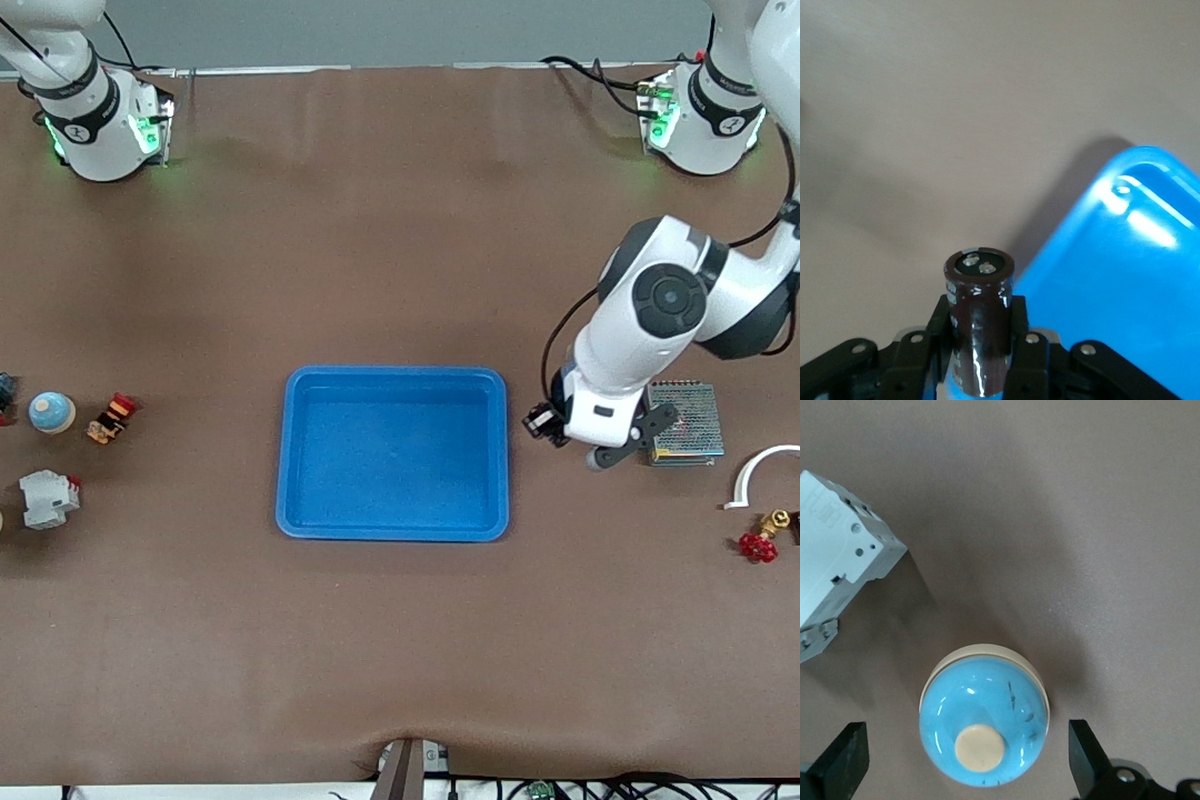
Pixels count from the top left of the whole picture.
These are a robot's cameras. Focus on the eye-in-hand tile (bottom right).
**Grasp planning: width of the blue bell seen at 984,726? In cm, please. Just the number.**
5.7

